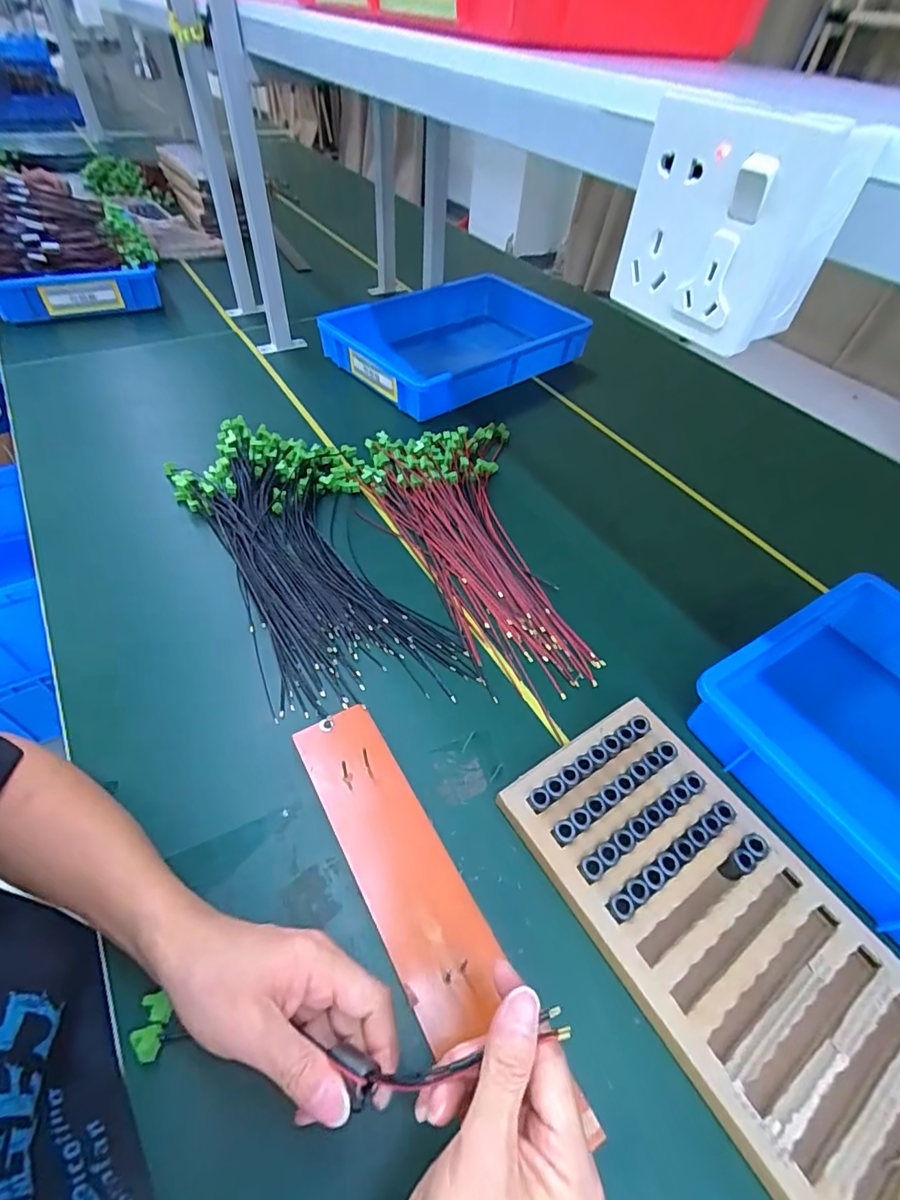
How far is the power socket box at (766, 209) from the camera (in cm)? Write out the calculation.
Opposite edges: (779, 111), (711, 353)
Real span ≈ 12.2 cm
Span in the image = √((779 − 711)² + (353 − 111)²) = 251 px
Focal length ≈ 510 px
Depth = focal length × real span ÷ span in the image = 510 × 12.2 ÷ 251 = 24.8 cm
